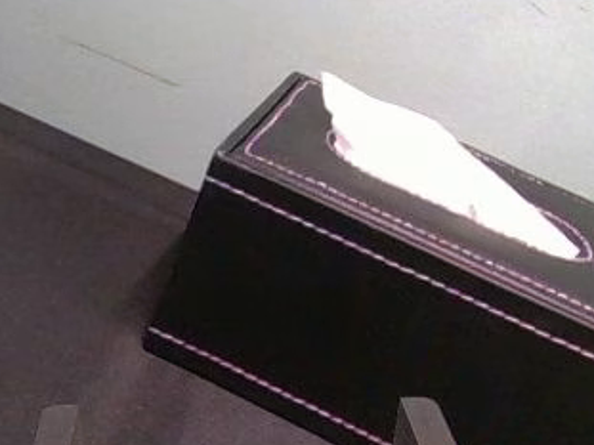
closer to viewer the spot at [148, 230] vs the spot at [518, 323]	The spot at [518, 323].
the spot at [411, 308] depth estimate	27.1 centimeters.
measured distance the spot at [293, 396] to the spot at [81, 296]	10.1 centimeters.
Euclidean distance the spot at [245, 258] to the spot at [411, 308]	6.2 centimeters.
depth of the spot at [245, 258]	27.8 centimeters.
